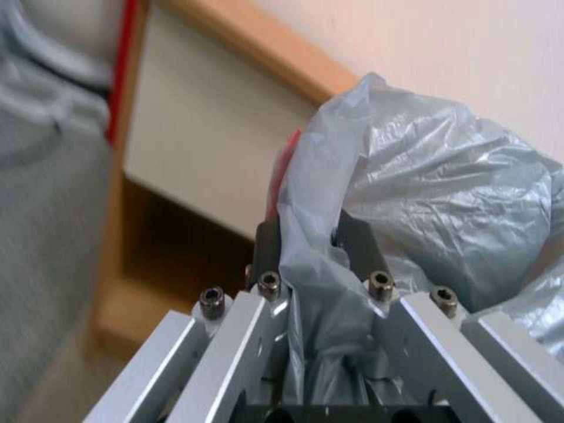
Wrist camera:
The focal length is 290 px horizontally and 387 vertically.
**What distance separates the bag @ x=441, y=194 from the camera in metres? Roughly is fine.**
0.13 metres

**Of the surface at x=375, y=197 and the surface at x=34, y=241, which lies nearer to the camera?**
the surface at x=375, y=197

**Tell me the distance from the camera to the surface at x=336, y=190. [metres] Roughly is fine.**
0.11 metres

**From this vantage point, how far off is the surface at x=173, y=87 in metres? Roughly is fine.**
0.28 metres

**From the camera, how far is the surface at x=453, y=237 in metres? Roughly is fine.**
0.13 metres

